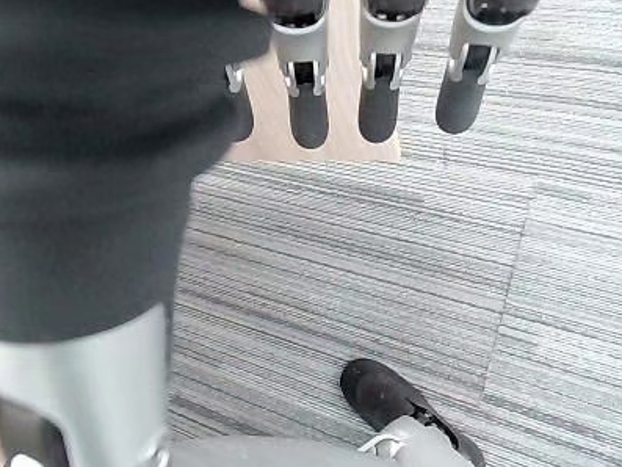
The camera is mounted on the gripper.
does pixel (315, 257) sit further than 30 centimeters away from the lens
Yes.
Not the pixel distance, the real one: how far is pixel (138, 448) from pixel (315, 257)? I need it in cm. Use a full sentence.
The real-world distance between pixel (138, 448) and pixel (315, 257) is approximately 58.0 centimeters.
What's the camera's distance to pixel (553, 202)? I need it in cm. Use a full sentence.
The estimated depth of pixel (553, 202) from the camera is 62.5 centimeters.
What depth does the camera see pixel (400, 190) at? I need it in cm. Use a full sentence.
The distance between the lens and pixel (400, 190) is 67.5 centimeters.
